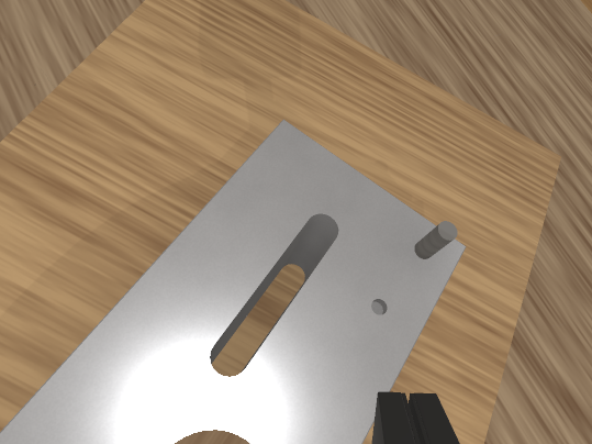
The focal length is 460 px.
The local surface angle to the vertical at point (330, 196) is 90 degrees.
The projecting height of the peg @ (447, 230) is 20 mm.
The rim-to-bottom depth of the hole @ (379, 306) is 4 mm.
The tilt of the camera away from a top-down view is 28 degrees.
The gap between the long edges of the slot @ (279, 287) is 13 mm.
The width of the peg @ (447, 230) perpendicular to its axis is 8 mm.
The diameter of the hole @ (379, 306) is 6 mm.
